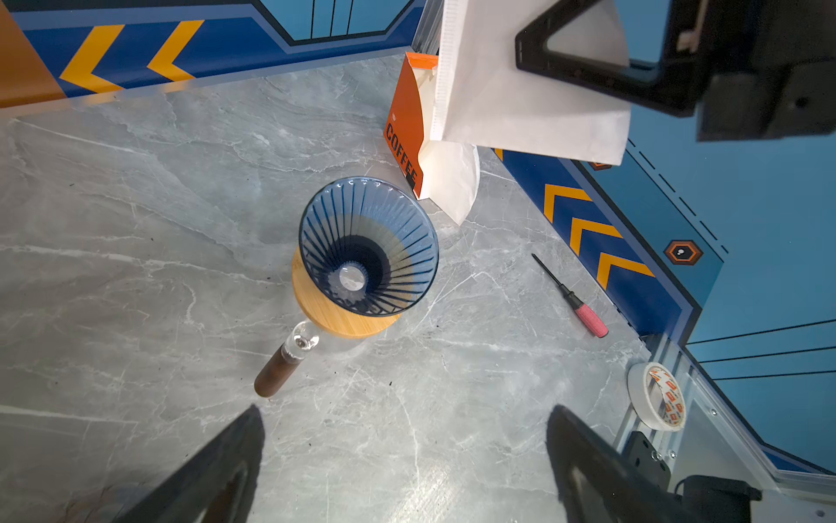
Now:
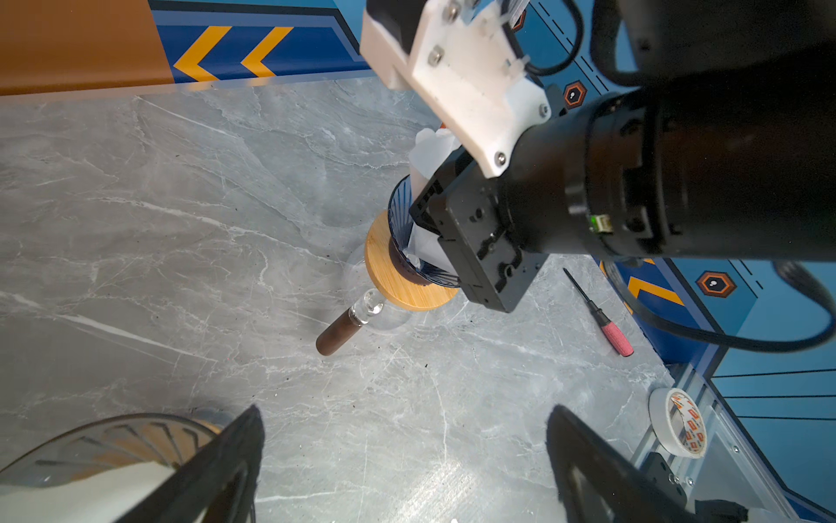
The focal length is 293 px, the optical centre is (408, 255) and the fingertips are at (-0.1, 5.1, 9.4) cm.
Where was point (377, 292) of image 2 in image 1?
[311, 324]
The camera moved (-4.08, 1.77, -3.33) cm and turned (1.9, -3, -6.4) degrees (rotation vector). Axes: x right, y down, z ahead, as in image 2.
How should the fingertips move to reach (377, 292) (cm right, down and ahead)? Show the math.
Same point in image 1: (311, 324)
Lens distortion: small
Without the rotation = (311, 324) rotated by (-1.9, 3, 6.4) degrees = (320, 323)
Shift in x = 320 - 377 = -57 px
Pixels from centre = 320 - 408 = -88 px
Depth = (focal length · move right - pixels from centre · move ahead) / shift = (293 · (-4.08) - (-88) · (-3.33)) / (-57) = (-1195.44 - 293.04) / (-57) = -1488.48 / (-57) = 26.1 cm
Right of the camera ≈ -2.7 cm
Down from the camera ≈ 3.1 cm
Offset = (right, down, depth) - fingertips = (-2.7, 3.1, 26.1) - (-0.1, 5.1, 9.4) = (-2.6, -2.0, 16.7) cm
Would the fingertips close on that exact spot? no
